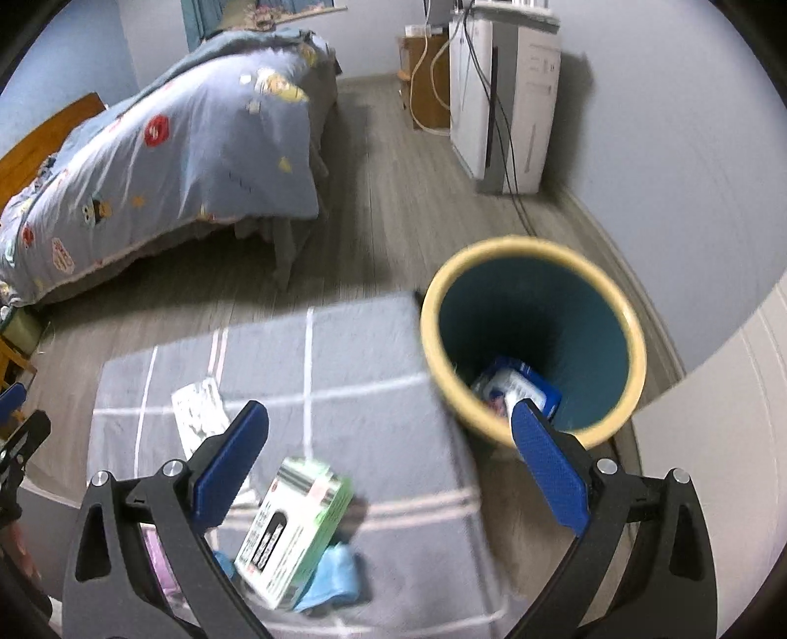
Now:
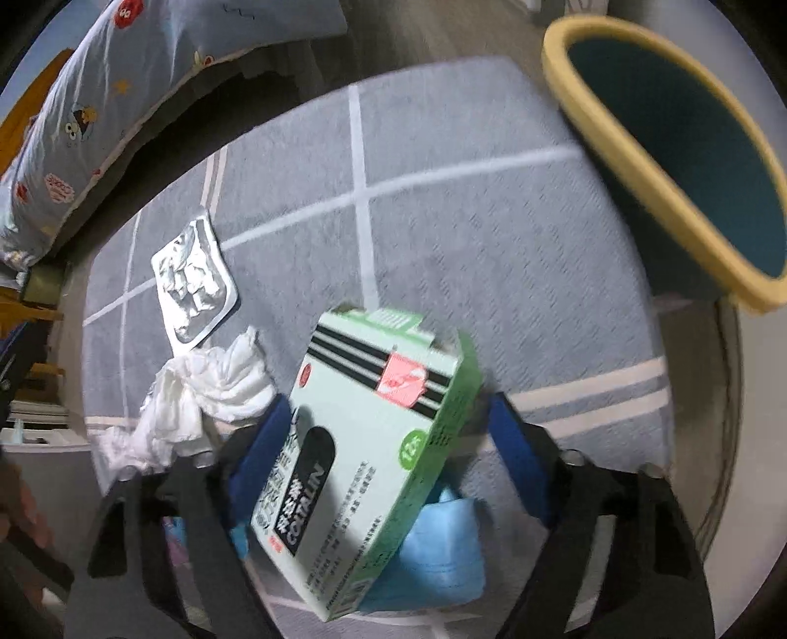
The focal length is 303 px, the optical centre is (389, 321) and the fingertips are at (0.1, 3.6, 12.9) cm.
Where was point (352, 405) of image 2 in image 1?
[295, 501]
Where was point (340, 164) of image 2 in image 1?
[298, 373]
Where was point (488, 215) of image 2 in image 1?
[371, 416]
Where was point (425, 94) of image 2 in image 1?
[350, 331]
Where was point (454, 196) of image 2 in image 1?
[355, 405]
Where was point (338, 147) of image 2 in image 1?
[297, 361]
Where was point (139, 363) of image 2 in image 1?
[155, 460]
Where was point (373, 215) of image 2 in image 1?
[312, 411]
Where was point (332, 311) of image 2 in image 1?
[289, 459]
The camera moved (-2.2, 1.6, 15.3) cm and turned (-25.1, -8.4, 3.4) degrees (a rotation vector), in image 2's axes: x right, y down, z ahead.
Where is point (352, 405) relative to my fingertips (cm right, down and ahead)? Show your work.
Same point in image 1: (295, 501)
Lens distortion: too large to triangulate
Depth by eye ≈ 10.7 cm
Right of the camera ≈ -1.4 cm
Down from the camera ≈ 3.1 cm
From the fingertips = (right, down, depth) − fingertips = (-1.4, 3.1, 10.7) − (0.1, 3.6, 12.9) = (-1.5, -0.5, -2.2) cm
Is that point where the fingertips would close? maybe
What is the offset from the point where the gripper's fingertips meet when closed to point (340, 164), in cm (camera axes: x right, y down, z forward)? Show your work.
Same point in image 1: (298, 373)
Lens distortion: too large to triangulate
Depth by eye ≈ 16.3 cm
Right of the camera ≈ -3.0 cm
Down from the camera ≈ -9.5 cm
From the fingertips = (right, down, depth) − fingertips = (-3.0, -9.5, 16.3) − (0.1, 3.6, 12.9) = (-3.1, -13.1, 3.4) cm
Is that point where the fingertips would close? no
